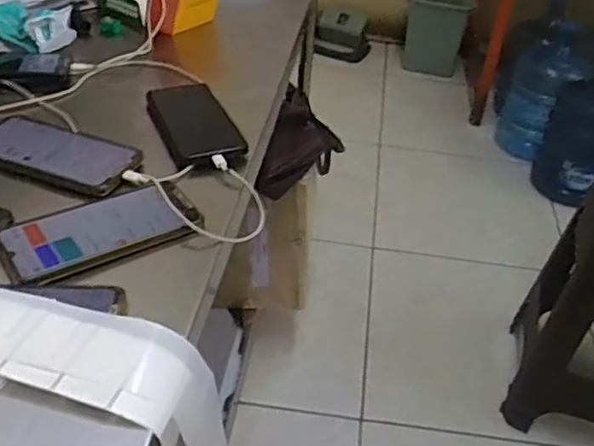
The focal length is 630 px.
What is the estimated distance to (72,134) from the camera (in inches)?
27.99

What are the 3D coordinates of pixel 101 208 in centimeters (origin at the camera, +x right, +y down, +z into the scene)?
(-18.8, -1.4, 62.5)

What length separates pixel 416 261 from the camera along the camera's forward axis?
175.4 cm

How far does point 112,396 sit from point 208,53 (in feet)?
2.210

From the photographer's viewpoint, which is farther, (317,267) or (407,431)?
(317,267)

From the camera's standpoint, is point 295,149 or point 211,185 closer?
point 211,185

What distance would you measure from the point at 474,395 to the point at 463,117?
1431 millimetres

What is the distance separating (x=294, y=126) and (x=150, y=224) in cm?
64.4

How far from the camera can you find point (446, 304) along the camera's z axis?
5.280 ft

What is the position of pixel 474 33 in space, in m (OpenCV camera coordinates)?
(0.753, -0.800, 2.639)

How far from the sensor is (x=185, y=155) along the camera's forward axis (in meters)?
0.704

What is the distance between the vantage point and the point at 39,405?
1.492ft

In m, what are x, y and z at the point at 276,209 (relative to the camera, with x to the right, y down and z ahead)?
(-0.038, -0.026, 1.232)

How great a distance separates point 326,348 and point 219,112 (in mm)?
879

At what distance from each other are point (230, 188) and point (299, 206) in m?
0.567

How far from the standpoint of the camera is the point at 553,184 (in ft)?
7.105

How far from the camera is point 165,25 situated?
939mm

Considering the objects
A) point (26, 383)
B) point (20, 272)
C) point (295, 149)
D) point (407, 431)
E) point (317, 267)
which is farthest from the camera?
point (317, 267)

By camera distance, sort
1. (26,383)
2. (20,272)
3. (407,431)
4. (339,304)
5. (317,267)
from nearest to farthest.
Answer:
(26,383), (20,272), (407,431), (339,304), (317,267)

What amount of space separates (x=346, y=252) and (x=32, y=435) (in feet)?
4.840

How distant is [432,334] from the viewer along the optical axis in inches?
62.56

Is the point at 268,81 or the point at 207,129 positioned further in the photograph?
the point at 268,81

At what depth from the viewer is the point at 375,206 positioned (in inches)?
84.63
